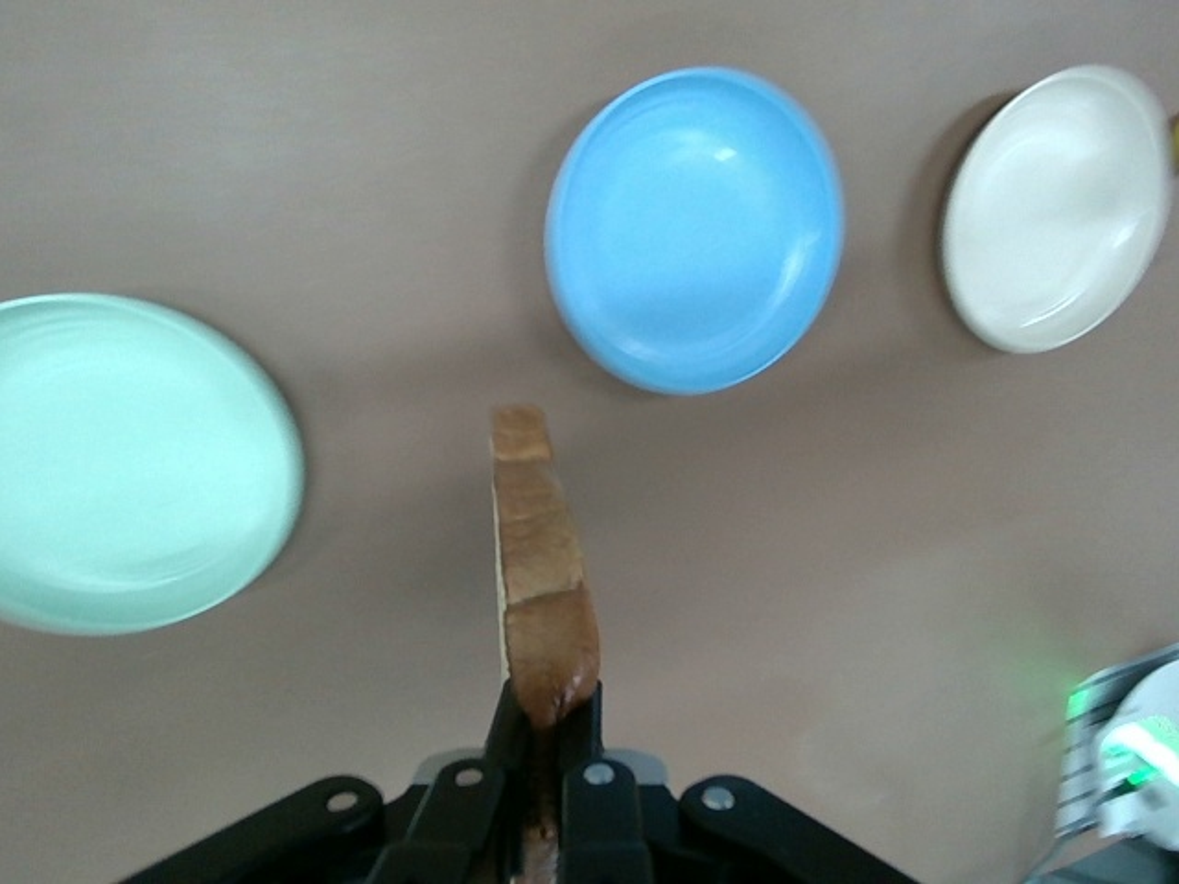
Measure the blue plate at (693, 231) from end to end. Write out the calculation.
Actual span ≈ 19.9 cm
Endpoints: (694, 69), (694, 393)
Apparent span = 393 - 69 = 324 px
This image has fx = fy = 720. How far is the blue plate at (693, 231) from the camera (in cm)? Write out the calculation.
Distance = focal length · actual span / apparent span = 720 · 19.9 / 324 = 44.2 cm
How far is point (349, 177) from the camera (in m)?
0.410
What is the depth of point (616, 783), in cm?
11.5
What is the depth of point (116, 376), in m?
0.401
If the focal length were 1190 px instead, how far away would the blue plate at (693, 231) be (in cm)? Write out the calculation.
Distance = focal length · actual span / apparent span = 1190 · 19.9 / 324 = 73.1 cm
